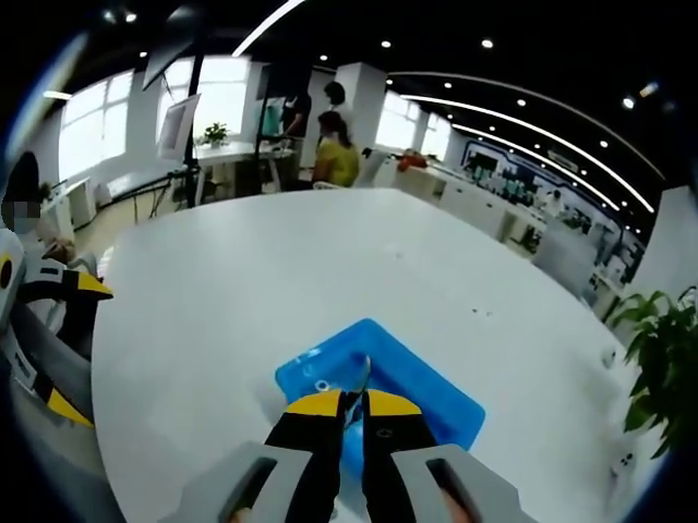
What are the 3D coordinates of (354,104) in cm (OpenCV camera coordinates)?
(5.8, -284.2, 298.5)

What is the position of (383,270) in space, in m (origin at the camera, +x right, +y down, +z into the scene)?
(0.060, -0.014, 0.432)

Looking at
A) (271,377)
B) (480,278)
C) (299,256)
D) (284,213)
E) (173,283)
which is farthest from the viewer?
(284,213)

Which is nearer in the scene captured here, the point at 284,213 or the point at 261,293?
the point at 261,293

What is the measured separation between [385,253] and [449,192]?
227.3 cm

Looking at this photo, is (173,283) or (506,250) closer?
(173,283)

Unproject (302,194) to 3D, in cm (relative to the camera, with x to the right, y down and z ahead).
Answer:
(-16.6, -28.4, 73.6)

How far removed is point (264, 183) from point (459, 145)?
198.10 inches

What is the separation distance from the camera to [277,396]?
0.205 m

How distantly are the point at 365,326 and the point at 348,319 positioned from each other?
2.98 inches

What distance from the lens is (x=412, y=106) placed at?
13.828ft

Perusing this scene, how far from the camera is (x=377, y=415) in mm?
75

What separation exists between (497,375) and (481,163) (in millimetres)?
5296

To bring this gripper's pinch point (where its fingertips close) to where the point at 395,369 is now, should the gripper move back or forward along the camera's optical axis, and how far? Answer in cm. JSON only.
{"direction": "forward", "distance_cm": 10.4}

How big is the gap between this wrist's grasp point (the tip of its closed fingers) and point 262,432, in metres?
0.128

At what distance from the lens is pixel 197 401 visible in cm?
17.1

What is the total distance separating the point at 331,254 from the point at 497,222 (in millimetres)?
2244

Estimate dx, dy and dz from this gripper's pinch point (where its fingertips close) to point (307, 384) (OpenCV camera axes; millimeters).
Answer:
(-48, 44, 85)

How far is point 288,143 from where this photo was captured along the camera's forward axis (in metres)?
2.039

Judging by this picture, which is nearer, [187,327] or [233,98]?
[187,327]

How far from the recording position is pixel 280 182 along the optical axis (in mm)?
2093

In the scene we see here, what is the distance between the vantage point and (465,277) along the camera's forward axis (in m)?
0.475

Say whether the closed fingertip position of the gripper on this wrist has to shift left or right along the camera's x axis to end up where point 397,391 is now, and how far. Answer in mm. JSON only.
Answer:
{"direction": "right", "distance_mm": 46}

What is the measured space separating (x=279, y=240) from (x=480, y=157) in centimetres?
530.9

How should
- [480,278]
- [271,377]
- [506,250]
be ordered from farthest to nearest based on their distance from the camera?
[506,250] → [480,278] → [271,377]

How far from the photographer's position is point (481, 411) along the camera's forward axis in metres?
0.165

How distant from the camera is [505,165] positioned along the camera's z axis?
3.770 meters
